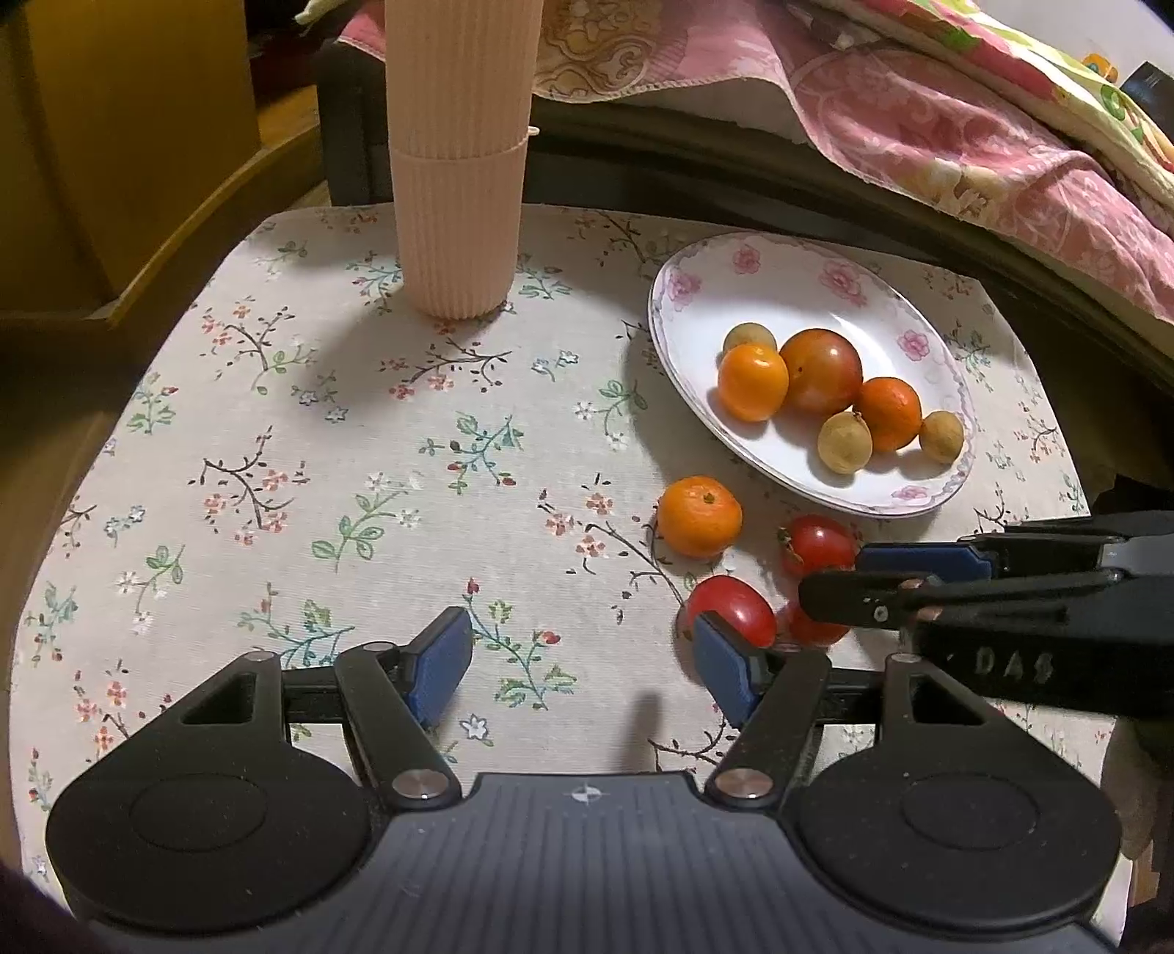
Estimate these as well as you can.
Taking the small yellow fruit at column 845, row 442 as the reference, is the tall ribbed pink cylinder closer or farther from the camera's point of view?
closer

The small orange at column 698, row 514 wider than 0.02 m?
yep

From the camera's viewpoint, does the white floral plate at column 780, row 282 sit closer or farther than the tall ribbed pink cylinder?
farther

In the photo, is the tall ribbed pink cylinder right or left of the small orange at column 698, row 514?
left

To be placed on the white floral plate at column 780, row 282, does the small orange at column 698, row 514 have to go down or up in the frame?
up

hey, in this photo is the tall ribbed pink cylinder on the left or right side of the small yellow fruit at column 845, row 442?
left

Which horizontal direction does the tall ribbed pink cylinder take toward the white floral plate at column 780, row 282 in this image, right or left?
right

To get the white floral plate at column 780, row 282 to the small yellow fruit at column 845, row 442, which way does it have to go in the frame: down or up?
down

